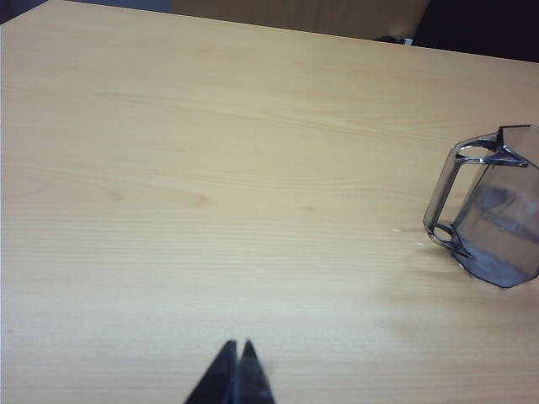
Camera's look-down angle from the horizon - 38 degrees
